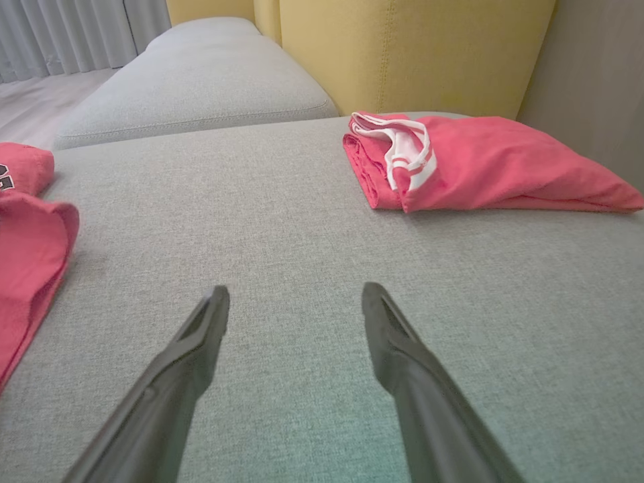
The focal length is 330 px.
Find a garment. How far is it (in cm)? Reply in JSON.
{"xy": [435, 163], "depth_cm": 22.7}
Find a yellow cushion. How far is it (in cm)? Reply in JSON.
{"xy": [396, 54], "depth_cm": 53.2}
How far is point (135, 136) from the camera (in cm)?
60.4
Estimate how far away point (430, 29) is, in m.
0.507
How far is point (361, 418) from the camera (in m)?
0.147
